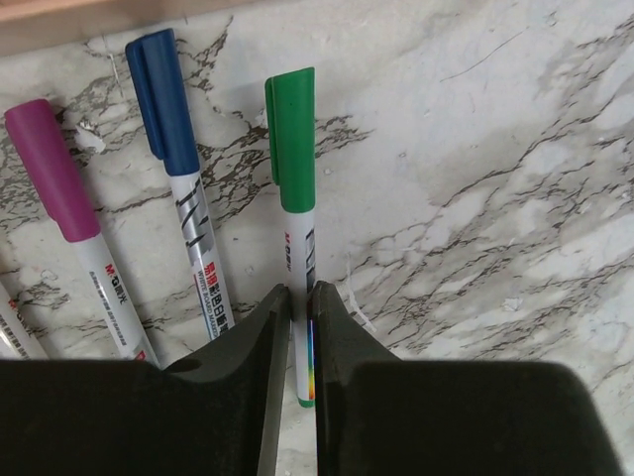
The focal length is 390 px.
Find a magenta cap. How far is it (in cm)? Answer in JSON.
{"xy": [34, 131], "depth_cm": 10.8}
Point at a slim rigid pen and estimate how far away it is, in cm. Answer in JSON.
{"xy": [289, 91], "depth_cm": 10.1}
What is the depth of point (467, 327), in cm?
19.0
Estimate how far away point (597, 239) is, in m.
0.188
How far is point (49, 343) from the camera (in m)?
0.143
